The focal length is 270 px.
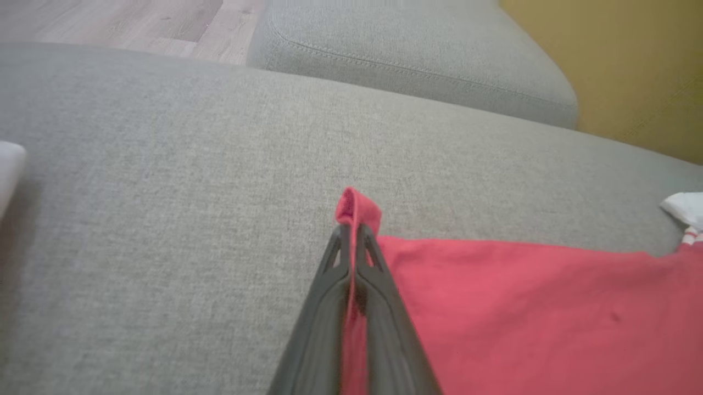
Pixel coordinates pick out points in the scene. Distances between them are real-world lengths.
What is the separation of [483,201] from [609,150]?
0.217 metres

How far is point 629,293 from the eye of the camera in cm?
13.3

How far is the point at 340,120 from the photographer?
18.9 cm

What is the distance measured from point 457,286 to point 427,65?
34.4 centimetres

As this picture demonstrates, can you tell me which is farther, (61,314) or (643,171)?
(643,171)

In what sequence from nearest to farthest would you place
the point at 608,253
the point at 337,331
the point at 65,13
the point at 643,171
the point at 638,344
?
1. the point at 337,331
2. the point at 638,344
3. the point at 608,253
4. the point at 643,171
5. the point at 65,13

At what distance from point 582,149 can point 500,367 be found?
9.84 inches

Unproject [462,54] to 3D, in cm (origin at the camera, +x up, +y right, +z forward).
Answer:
(22.7, 16.2, 38.6)

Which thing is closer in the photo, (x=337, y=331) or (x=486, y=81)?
(x=337, y=331)

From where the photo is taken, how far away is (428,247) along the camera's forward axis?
0.424 feet

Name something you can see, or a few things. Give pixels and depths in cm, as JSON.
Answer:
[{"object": "yellow wall", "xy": [620, 66], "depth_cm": 43.0}]

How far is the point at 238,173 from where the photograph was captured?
0.453ft

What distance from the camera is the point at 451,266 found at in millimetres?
128

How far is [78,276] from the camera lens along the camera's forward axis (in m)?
0.094

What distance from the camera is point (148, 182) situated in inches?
4.89

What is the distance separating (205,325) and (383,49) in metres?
0.378

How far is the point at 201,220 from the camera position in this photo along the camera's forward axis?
118 mm

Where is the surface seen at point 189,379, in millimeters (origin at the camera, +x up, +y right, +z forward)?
(-55, -52, 84)
